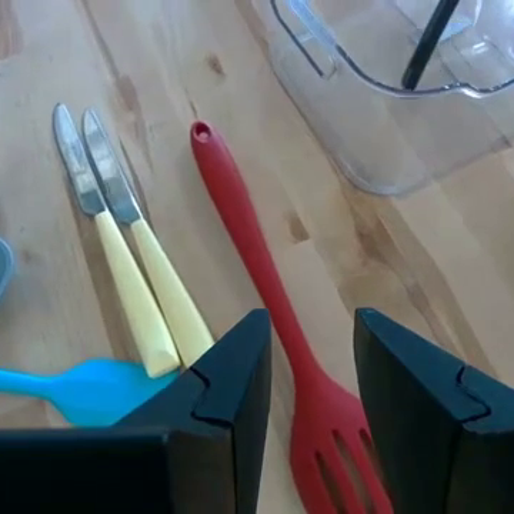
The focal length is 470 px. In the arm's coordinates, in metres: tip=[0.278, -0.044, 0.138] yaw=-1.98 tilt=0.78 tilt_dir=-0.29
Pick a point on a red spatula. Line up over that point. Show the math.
Red spatula: pixel (334, 473)
Where the gripper would land: (332, 400)
Gap right in the image ≈ 0.000 m
Gap up in the image ≈ -0.034 m
Image right, in the arm's axes = (cos(yaw), sin(yaw)) = (cos(-1.98), sin(-1.98)) = (-0.398, -0.917)
Image up, in the arm's axes = (-sin(yaw), cos(yaw)) = (0.917, -0.398)
Move = gap right × image right + gap up × image up = 0.000 × (-0.398, -0.917) + (-0.034) × (0.917, -0.398) = (-0.031, 0.014) m
Target = tip + move = (0.278, -0.044) + (-0.031, 0.014) = (0.247, -0.030) m
Length of the move = √((-0.031)² + 0.014²) = 0.034 m
Lined up before moving (within 0.02 m)? 0.034 ≥ 0.02, so no
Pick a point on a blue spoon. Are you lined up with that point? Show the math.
Blue spoon: pixel (97, 391)
Where the gripper would land: (332, 400)
Gap right in the image ≈ -0.125 m
Gap up in the image ≈ 0.005 m
Image right, in the arm's axes = (cos(yaw), sin(yaw)) = (cos(-1.98), sin(-1.98)) = (-0.398, -0.917)
Image up, in the arm's axes = (-sin(yaw), cos(yaw)) = (0.917, -0.398)
Move = gap right × image right + gap up × image up = -0.125 × (-0.398, -0.917) + 0.005 × (0.917, -0.398) = (0.054, 0.113) m
Target = tip + move = (0.278, -0.044) + (0.054, 0.113) = (0.332, 0.069) m
Length of the move = √(0.054² + 0.113²) = 0.125 m
Lined up (within 0.02 m)? 0.125 ≥ 0.02, so no
